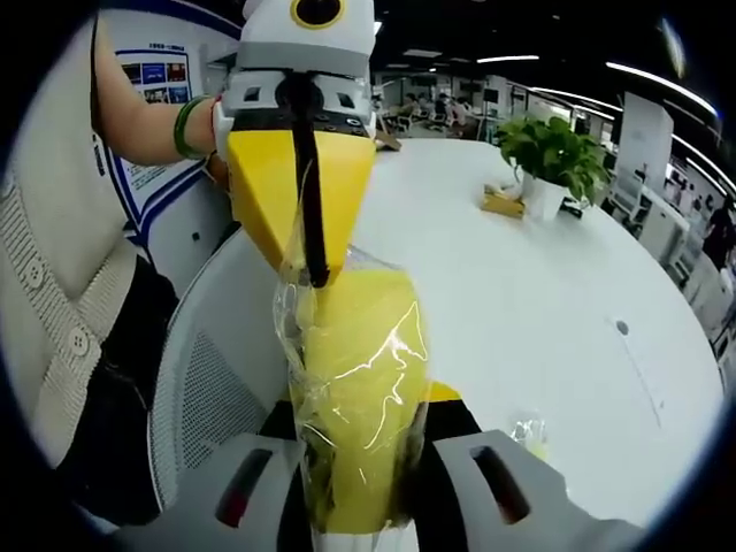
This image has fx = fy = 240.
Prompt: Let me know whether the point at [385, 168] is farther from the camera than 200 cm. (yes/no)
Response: No

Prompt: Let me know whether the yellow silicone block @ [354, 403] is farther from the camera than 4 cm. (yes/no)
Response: Yes

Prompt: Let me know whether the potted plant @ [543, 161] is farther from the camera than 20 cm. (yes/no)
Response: Yes

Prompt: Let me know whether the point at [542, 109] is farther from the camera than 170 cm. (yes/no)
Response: Yes

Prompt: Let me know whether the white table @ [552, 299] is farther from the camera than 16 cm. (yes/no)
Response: Yes

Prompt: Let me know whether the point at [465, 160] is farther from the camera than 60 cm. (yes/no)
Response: Yes

